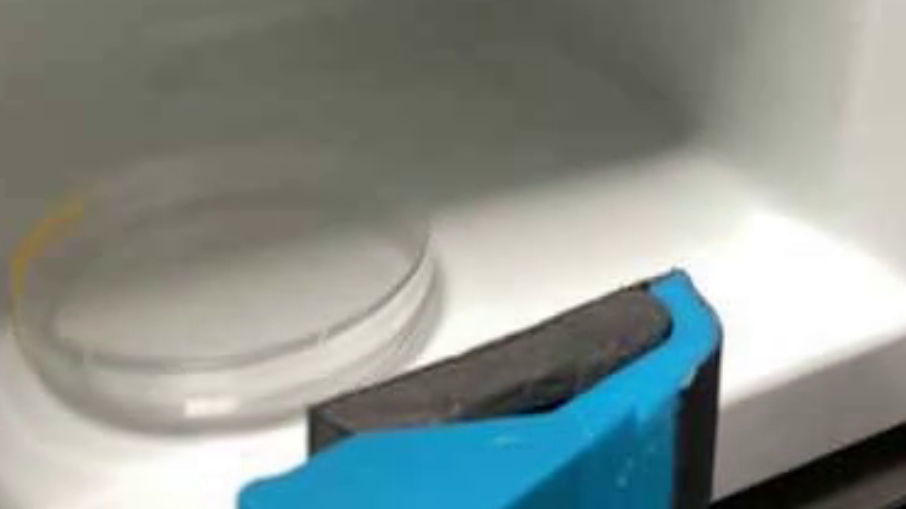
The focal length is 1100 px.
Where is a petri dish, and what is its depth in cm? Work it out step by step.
Pixel: (228, 287)
Edge pixels: (11, 316), (430, 261)
Span in the image = √((430 − 11)² + (316 − 261)²) = 423 px
Actual span ≈ 9.8 cm
Distance from the camera = focal length × actual span ÷ span in the image = 1100 × 9.8 ÷ 423 = 25.5 cm
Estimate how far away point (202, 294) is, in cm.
27.7
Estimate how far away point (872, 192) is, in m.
0.28
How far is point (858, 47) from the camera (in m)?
0.28
